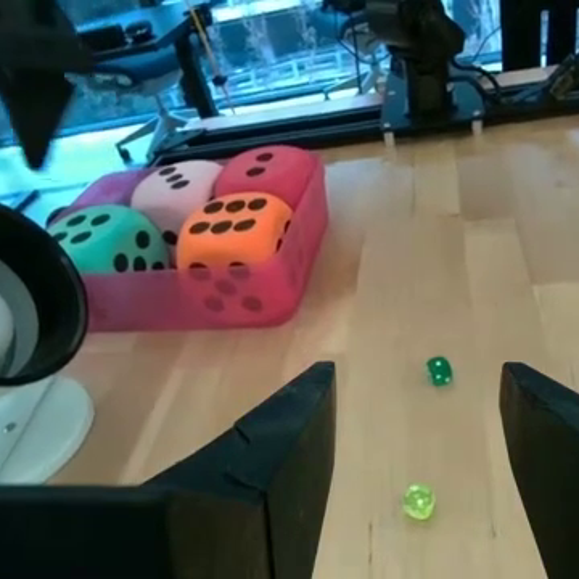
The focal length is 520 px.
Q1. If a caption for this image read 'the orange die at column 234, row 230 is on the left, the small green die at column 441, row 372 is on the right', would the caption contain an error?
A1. no

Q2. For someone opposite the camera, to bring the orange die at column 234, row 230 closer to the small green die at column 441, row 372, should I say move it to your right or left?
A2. left

